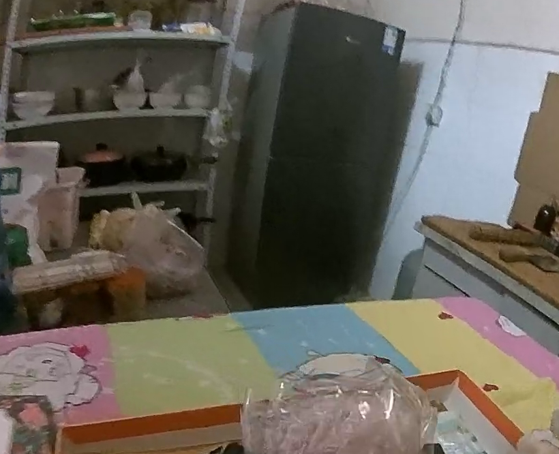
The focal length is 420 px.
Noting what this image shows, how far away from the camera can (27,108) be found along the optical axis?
5.036ft

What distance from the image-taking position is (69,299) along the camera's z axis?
85.2cm

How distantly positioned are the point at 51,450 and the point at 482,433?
29.4 centimetres

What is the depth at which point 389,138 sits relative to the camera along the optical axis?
207.9 cm

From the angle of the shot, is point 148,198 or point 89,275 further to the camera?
point 148,198

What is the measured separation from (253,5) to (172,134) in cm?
81.3

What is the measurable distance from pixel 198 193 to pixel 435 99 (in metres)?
1.220

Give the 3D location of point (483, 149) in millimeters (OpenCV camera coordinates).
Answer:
(847, -378, 1640)

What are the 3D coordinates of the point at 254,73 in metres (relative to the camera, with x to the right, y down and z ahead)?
(-0.144, -0.801, 2.068)

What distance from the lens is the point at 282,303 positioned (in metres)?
2.114

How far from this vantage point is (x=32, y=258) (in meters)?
1.093

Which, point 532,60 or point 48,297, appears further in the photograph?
point 532,60

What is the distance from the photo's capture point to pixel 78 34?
4.949ft

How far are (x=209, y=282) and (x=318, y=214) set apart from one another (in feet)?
3.305

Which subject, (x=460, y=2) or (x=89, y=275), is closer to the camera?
(x=89, y=275)

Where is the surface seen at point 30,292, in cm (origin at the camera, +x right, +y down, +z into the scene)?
(-55.9, 10.3, 81.1)

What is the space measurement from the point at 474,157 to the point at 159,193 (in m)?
1.418

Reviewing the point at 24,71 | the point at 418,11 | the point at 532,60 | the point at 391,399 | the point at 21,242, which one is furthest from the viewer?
the point at 418,11

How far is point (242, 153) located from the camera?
213.6 centimetres

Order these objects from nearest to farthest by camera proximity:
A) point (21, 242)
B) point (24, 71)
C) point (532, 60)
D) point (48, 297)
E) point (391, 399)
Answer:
point (391, 399)
point (48, 297)
point (21, 242)
point (532, 60)
point (24, 71)

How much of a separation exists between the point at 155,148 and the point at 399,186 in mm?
1257

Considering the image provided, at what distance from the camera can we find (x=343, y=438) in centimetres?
8.5

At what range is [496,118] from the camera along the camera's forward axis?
1571 mm
